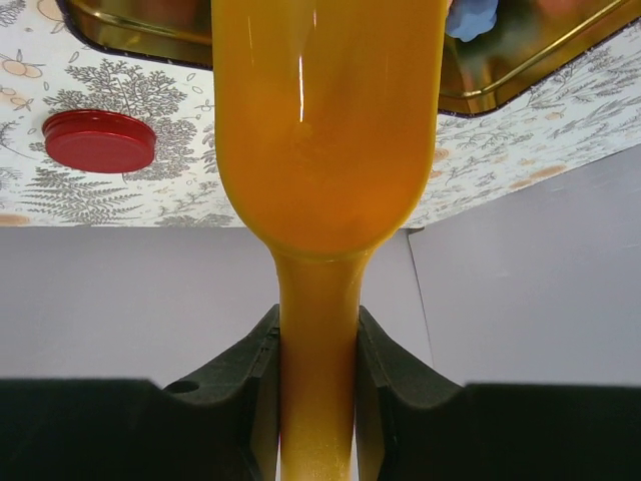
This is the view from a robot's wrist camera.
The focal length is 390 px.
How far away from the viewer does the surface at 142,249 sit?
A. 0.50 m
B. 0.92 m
A. 0.50 m
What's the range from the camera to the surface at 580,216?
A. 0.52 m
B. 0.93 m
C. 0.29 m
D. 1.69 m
A. 0.52 m
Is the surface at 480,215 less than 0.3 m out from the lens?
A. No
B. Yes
A. No
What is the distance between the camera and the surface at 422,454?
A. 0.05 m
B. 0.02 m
A. 0.05 m
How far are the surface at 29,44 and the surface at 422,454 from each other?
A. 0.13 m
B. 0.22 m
B. 0.22 m
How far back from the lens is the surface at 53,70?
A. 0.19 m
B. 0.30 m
A. 0.19 m
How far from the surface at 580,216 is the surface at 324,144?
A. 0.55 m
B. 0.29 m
A. 0.55 m
